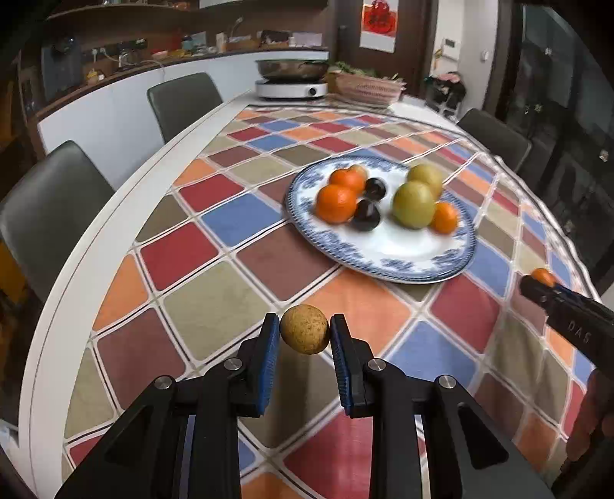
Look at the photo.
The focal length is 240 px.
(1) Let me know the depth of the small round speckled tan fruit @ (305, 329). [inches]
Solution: 4.4 inches
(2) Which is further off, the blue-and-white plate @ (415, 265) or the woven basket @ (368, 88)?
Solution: The woven basket
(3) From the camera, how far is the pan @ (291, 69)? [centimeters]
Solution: 53.9 centimeters
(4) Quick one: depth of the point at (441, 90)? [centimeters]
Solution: 134.4 centimeters
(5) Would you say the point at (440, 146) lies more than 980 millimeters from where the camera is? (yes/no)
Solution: No
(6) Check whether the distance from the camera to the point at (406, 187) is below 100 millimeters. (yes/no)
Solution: No
